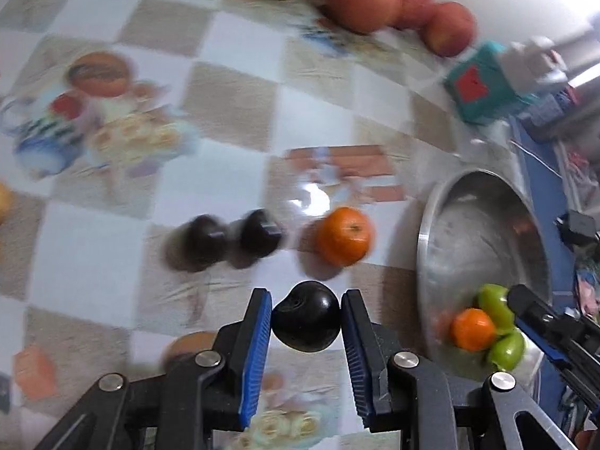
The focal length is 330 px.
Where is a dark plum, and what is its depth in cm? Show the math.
Location: (306, 324)
Edge pixels: (284, 344), (333, 293)
Size in pixels = √((333 - 284)² + (344 - 293)²) = 71 px
Real size ≈ 2.7 cm
Depth = focal length · real size / size in pixels = 330 · 2.7 / 71 = 12.5 cm
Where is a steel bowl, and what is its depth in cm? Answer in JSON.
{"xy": [482, 221], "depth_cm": 30.0}
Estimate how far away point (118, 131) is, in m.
0.17
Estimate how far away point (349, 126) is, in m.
0.25
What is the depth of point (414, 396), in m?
0.06
